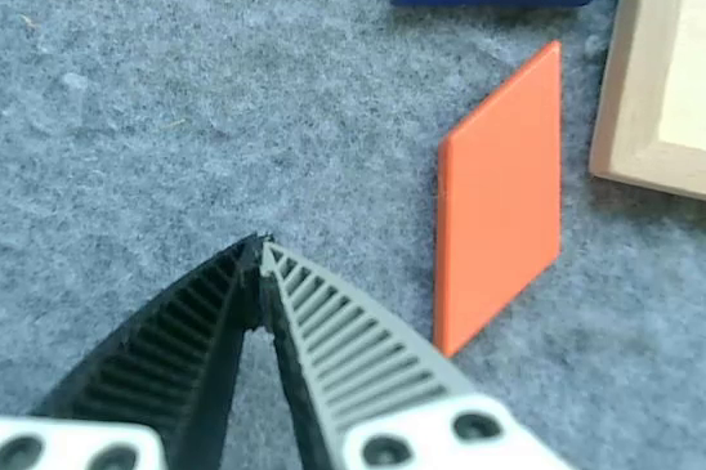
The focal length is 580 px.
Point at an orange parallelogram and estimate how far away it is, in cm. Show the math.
Pixel: (497, 213)
Edges: (438, 196), (559, 200)
Span in pixels = √((559 - 438)² + (200 - 196)²) = 121 px
True span ≈ 2.6 cm
Depth = focal length · true span / span in pixels = 580 · 2.6 / 121 = 12.5 cm
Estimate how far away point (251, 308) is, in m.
0.12
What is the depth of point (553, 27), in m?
0.14
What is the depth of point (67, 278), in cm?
13.3
